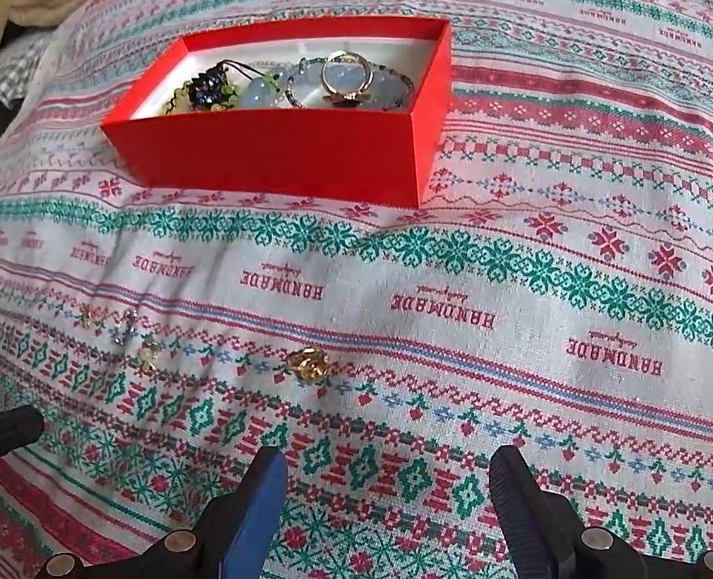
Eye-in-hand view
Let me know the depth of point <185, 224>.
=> about 8.6 inches
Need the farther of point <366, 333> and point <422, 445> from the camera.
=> point <366, 333>
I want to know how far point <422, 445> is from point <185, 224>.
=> about 6.5 inches
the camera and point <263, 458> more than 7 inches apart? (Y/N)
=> N
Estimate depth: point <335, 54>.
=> about 8.9 inches
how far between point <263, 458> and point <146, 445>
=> about 3.4 inches
